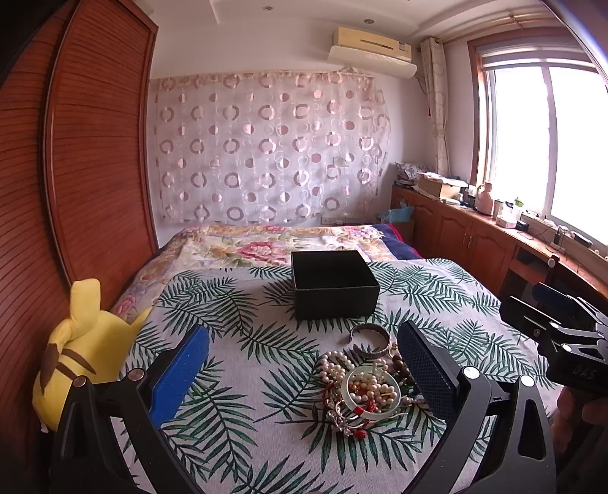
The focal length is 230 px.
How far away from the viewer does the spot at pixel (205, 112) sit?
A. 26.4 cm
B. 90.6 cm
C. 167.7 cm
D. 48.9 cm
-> C
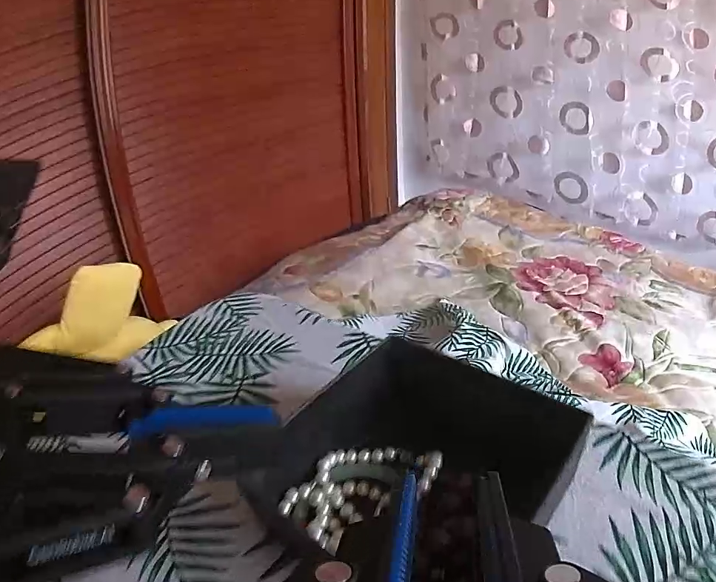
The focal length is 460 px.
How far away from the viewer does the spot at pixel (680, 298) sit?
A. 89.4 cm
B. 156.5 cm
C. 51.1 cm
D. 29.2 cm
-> A
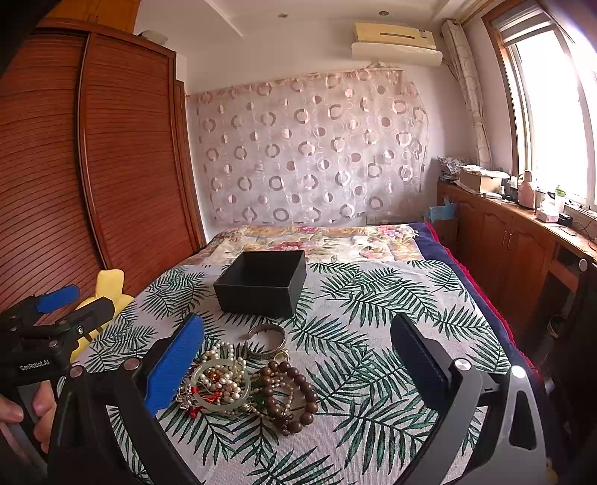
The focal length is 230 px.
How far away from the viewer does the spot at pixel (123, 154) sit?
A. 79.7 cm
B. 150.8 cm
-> A
